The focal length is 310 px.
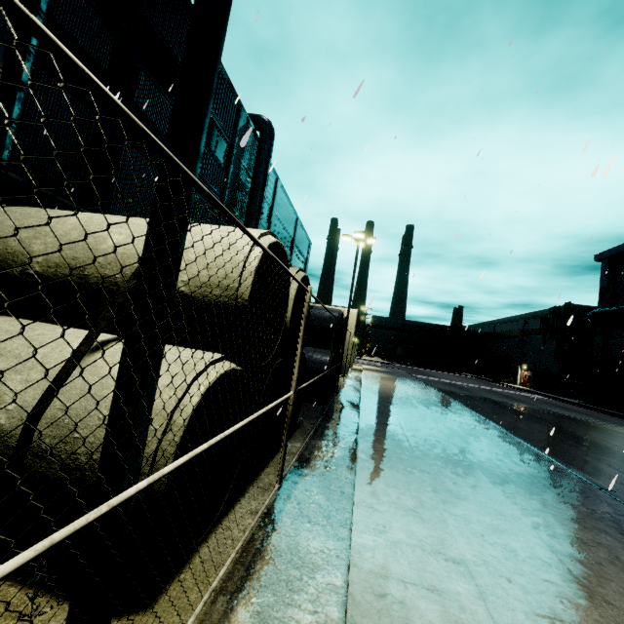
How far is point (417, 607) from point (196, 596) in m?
1.91

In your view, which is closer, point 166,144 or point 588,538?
point 166,144

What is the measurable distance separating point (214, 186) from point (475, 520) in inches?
692

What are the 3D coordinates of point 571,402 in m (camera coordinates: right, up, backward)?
(25.77, -8.94, -30.94)

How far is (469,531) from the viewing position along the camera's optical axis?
407cm

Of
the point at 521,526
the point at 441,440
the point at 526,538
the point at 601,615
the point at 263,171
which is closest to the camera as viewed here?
the point at 601,615

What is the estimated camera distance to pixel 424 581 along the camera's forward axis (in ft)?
9.98

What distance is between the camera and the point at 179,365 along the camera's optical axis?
3.07 meters

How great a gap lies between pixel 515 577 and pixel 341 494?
233 centimetres

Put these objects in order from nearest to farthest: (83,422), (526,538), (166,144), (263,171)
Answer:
(166,144) < (83,422) < (526,538) < (263,171)

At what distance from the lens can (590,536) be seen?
175 inches

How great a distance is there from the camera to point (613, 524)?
4.97 m

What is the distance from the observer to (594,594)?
3.25m

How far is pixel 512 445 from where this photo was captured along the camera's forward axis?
30.0 feet

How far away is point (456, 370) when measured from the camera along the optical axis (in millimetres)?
60688

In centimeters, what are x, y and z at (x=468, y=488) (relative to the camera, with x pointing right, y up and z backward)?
(274, -309, -545)

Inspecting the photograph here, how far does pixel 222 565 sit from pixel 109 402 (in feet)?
6.07

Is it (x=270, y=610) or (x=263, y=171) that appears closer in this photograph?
(x=270, y=610)

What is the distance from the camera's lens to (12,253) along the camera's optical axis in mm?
4137

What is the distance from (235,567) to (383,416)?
7.91m

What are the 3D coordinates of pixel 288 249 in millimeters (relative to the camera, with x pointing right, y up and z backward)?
(-2519, 6633, -32906)

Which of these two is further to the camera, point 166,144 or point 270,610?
point 270,610

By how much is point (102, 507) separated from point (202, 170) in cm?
1693
